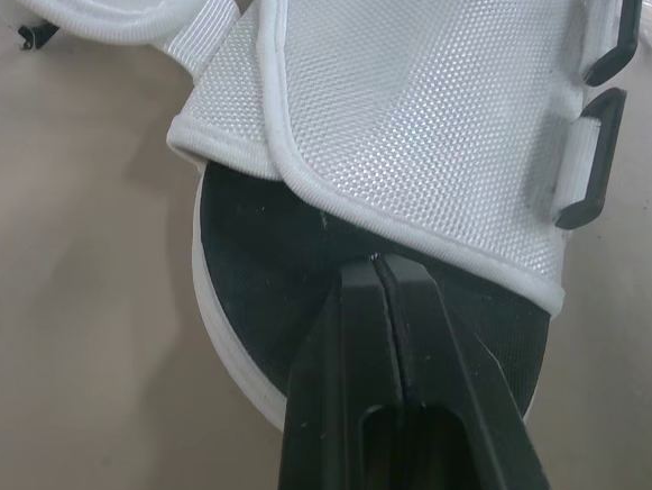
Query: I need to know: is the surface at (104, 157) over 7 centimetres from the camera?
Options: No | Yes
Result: Yes
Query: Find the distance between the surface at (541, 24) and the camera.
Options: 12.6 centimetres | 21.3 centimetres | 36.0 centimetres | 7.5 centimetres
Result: 12.6 centimetres
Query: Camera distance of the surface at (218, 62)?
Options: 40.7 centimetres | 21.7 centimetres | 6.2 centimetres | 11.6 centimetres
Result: 11.6 centimetres
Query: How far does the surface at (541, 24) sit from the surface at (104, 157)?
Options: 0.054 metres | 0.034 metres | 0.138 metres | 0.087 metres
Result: 0.138 metres
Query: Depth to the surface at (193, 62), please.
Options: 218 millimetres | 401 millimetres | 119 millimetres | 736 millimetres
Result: 119 millimetres
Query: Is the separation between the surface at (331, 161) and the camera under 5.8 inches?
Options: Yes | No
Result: Yes
